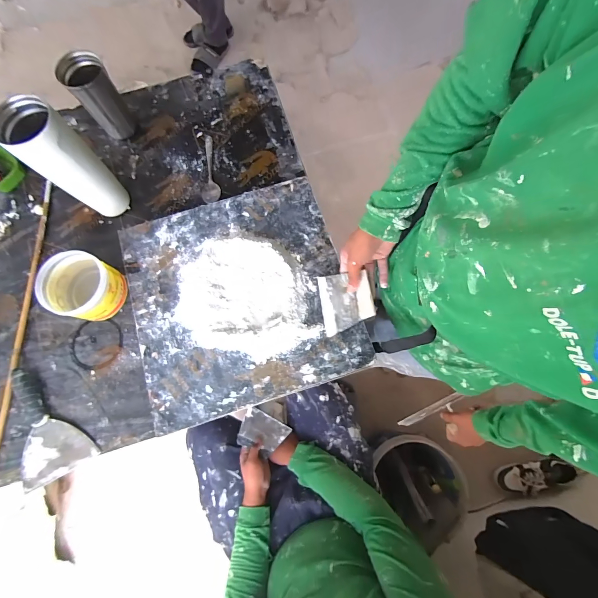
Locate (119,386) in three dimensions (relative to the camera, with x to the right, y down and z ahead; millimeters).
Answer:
(-336, 164, 568)

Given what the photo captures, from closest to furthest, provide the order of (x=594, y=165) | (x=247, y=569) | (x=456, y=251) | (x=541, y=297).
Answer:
(x=594, y=165) → (x=541, y=297) → (x=456, y=251) → (x=247, y=569)

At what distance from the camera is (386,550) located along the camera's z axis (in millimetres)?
608

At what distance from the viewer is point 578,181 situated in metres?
0.201

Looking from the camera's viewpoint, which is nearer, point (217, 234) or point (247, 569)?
point (217, 234)

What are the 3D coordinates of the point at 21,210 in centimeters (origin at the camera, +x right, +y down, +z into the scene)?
(-60.1, -19.1, 65.7)

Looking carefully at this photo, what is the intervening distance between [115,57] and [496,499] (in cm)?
266.4

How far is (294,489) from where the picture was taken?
0.799m

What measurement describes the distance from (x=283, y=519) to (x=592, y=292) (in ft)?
2.746

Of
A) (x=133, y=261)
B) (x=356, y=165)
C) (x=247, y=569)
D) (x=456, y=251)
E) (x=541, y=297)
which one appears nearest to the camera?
(x=541, y=297)

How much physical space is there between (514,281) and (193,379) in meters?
0.499

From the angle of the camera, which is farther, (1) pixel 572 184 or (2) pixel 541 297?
(2) pixel 541 297

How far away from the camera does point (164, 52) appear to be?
5.565 ft

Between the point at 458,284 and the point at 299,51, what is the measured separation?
1882mm

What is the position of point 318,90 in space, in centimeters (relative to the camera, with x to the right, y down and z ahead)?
(10.6, -111.8, 162.5)

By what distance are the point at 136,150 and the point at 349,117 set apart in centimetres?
126.9

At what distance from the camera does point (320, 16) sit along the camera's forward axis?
5.655 feet

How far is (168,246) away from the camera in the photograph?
2.011 ft

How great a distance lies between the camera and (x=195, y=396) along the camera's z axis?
0.541m

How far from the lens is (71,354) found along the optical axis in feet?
1.910

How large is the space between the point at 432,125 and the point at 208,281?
428 mm

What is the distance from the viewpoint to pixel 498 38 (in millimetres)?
274

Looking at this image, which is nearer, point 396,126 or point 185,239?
point 185,239
